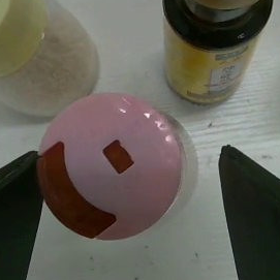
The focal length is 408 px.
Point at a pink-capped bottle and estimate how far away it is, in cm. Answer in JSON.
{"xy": [114, 165], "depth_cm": 12.7}
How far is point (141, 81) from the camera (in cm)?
24.0
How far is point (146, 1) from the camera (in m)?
0.25
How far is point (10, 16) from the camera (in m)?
0.14
